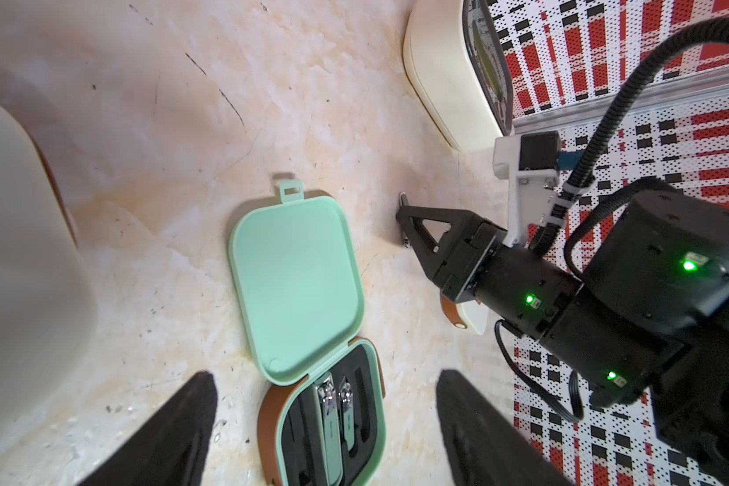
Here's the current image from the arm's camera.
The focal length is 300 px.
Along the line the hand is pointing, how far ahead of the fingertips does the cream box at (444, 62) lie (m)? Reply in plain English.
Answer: For the fingertips to be even with the cream box, the arm must advance 0.286m.
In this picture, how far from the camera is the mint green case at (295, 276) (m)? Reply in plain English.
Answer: The mint green case is at a depth of 0.210m.
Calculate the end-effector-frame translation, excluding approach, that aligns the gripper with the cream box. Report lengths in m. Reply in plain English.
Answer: The sideways and vertical offset from the gripper's axis to the cream box is 0.128m right and 0.084m up.
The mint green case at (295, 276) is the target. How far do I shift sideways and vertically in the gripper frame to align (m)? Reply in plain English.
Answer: The in-plane displacement from the gripper axis to the mint green case at (295, 276) amounts to 0.019m left and 0.041m down.
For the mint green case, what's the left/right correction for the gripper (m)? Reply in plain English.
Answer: The left/right gap between the gripper fingers and the mint green case measures 0.019m left.
